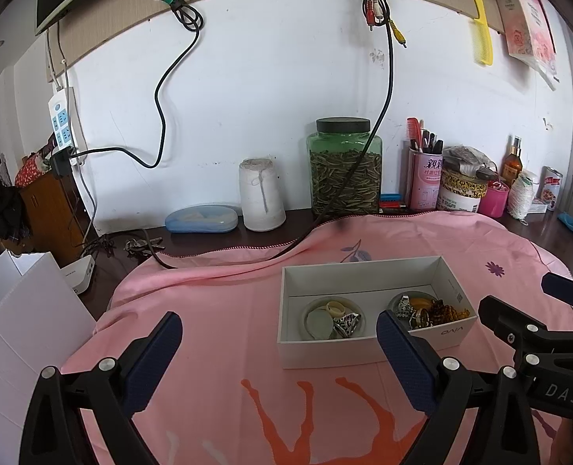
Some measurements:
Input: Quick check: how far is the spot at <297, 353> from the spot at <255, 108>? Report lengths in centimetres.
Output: 36.7
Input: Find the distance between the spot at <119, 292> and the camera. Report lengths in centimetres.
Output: 27.0
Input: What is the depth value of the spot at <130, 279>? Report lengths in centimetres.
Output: 28.7
